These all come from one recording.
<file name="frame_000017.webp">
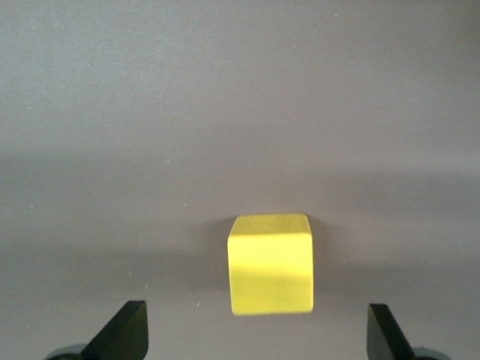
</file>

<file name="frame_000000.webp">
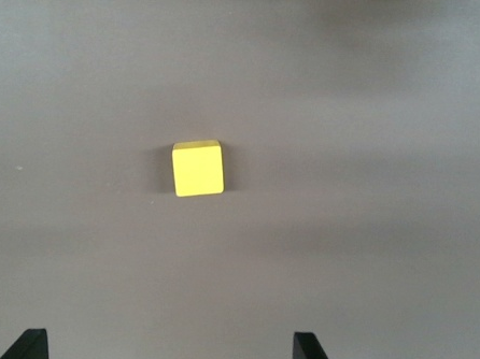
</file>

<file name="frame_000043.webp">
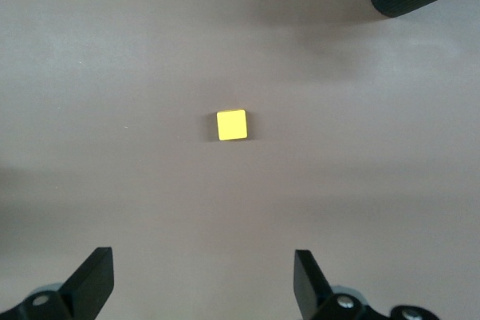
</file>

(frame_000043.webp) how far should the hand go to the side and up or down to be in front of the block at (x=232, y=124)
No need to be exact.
Right 2 cm, then up 5 cm.
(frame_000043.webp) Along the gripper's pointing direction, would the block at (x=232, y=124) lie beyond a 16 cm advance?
Yes.
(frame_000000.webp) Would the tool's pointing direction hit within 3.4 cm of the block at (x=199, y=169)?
No.
